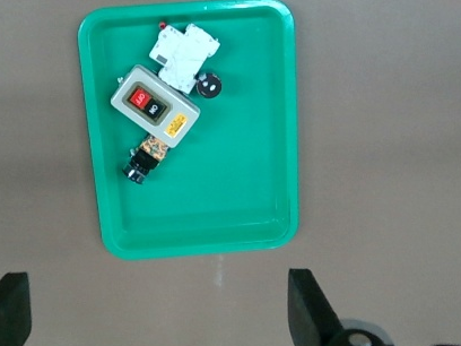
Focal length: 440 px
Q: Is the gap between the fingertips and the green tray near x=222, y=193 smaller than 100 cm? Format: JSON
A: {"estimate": true}
